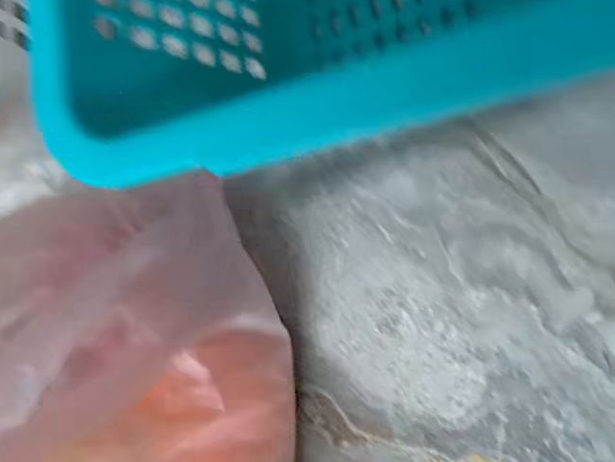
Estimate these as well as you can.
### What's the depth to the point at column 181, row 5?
The point at column 181, row 5 sits about 23.0 cm away.

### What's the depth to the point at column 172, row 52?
The point at column 172, row 52 sits about 22.3 cm away.

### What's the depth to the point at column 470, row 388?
The point at column 470, row 388 sits about 23.2 cm away.

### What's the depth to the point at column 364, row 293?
The point at column 364, row 293 sits about 25.2 cm away.

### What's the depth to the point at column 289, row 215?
The point at column 289, row 215 sits about 26.9 cm away.

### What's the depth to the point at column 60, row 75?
The point at column 60, row 75 sits about 18.7 cm away.

